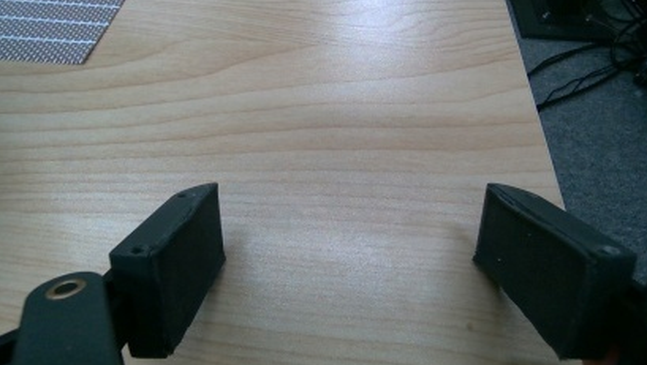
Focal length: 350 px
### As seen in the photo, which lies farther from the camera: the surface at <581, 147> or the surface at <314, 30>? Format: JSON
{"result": "surface at <581, 147>"}

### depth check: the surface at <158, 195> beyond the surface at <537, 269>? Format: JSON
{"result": true}

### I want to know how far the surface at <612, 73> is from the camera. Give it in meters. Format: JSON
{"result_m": 1.129}

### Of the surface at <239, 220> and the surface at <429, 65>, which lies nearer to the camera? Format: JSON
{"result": "surface at <239, 220>"}

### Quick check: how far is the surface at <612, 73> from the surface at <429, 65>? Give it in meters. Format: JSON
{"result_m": 1.378}

